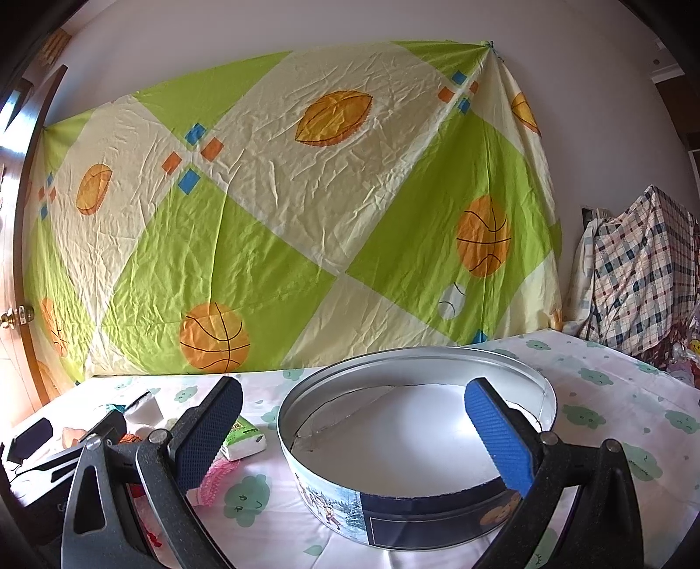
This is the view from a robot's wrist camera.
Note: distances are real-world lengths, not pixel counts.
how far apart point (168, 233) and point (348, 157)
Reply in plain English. The straight-line distance between point (168, 233) and point (348, 157) is 13.9 inches.
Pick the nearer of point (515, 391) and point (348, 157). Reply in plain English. Between point (348, 157) and point (515, 391), the nearer to the camera turns out to be point (515, 391).
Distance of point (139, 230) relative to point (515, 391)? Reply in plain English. The vector from point (515, 391) to point (139, 230) has a length of 26.3 inches.
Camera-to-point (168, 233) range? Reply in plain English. In camera coordinates, point (168, 233) has a depth of 15.6 inches.
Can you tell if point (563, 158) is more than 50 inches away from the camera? No
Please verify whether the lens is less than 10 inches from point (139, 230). No
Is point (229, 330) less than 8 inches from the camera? No
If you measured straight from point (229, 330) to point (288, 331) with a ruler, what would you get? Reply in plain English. Point (229, 330) and point (288, 331) sit about 4.3 inches from each other.
